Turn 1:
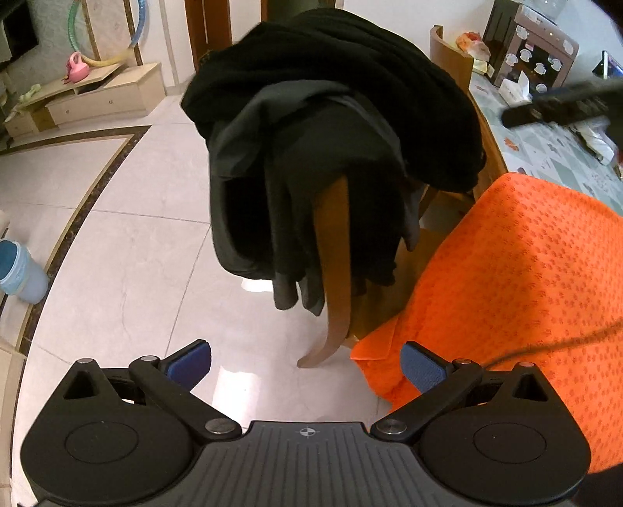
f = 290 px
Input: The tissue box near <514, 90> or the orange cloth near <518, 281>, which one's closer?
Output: The orange cloth
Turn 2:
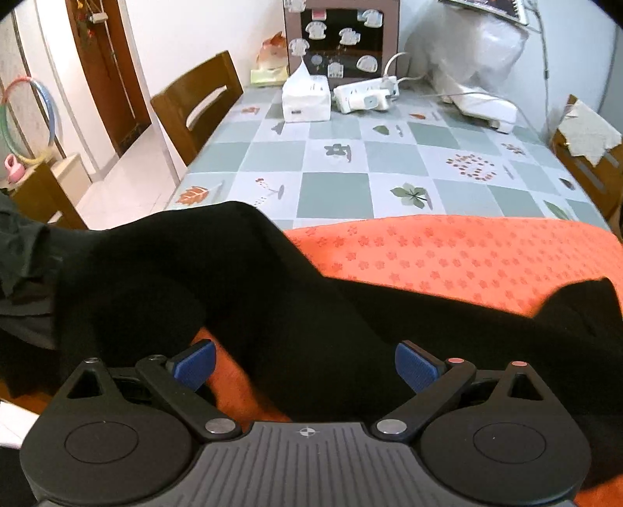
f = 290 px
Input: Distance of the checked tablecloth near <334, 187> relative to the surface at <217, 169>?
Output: 19.1 cm
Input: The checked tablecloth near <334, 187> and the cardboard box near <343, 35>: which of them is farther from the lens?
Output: The cardboard box
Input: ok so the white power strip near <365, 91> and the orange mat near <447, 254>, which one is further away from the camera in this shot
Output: The white power strip
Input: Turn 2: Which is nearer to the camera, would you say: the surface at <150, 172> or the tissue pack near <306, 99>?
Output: The tissue pack near <306, 99>
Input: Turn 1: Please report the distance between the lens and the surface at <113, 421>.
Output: 5.2 cm
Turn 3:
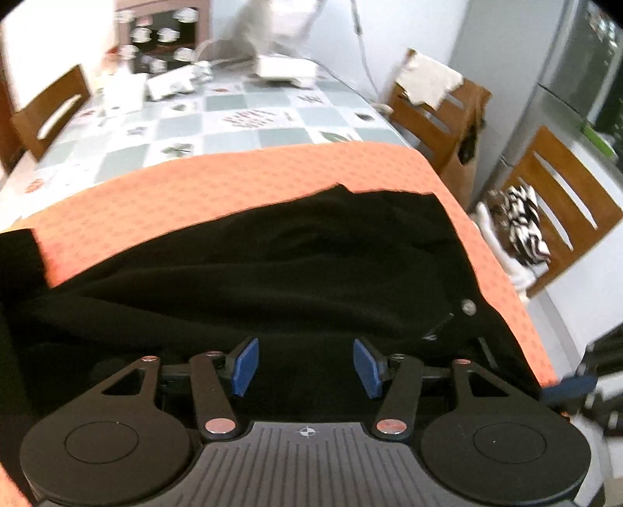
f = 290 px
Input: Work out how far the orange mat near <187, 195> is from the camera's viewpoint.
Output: 36.3 cm
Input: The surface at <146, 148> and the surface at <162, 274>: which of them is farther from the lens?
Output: The surface at <146, 148>
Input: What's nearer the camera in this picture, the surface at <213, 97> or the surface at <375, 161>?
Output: The surface at <375, 161>
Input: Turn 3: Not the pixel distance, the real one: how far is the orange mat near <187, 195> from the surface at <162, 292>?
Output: 18.0 cm
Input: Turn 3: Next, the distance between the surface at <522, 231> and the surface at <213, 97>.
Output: 86.2 cm
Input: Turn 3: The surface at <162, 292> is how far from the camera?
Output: 23.4 cm
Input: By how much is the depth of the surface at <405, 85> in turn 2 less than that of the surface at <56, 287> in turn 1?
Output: 39.6 cm
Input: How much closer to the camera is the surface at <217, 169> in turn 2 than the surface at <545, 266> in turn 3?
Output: 25.9 cm
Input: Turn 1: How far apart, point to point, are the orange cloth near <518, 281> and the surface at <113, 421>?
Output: 44.8 cm
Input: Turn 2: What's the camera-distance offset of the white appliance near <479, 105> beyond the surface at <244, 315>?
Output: 27.0 cm
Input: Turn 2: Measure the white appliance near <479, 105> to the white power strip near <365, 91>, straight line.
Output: 25.6 cm
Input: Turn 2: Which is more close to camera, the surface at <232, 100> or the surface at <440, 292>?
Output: The surface at <440, 292>
